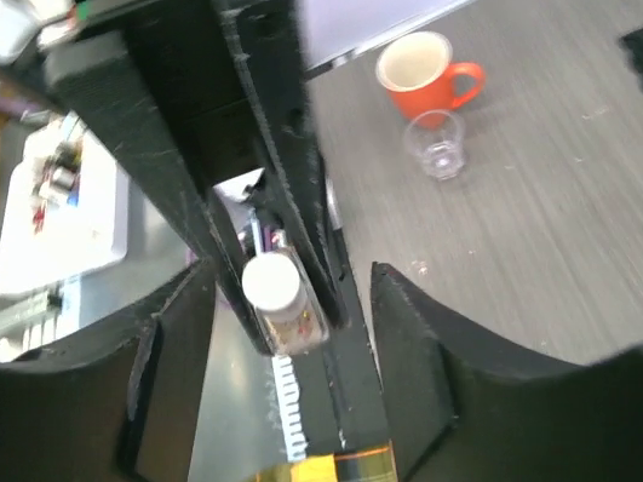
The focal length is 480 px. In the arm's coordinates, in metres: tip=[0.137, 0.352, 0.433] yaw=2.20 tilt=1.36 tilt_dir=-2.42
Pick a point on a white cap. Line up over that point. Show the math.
White cap: pixel (270, 274)
Going straight down, the gripper lands at: (316, 287)
Gap right in the image ≈ 0.004 m
Gap up in the image ≈ -0.009 m, ignoring height (the point only appears above the landing spot because of the viewpoint)
Image right, in the arm's axes = (cos(yaw), sin(yaw)) = (cos(2.20), sin(2.20)) = (-0.589, 0.808)
Image up, in the arm's axes = (-sin(yaw), cos(yaw)) = (-0.808, -0.589)
Move = gap right × image right + gap up × image up = 0.004 × (-0.589, 0.808) + (-0.009) × (-0.808, -0.589) = (0.005, 0.009) m
New position = tip + move = (0.137, 0.352) + (0.005, 0.009) = (0.142, 0.361) m
Length of the move = √(0.005² + 0.009²) = 0.010 m
Lined up before moving (within 0.02 m)? 0.010 < 0.02, so yes
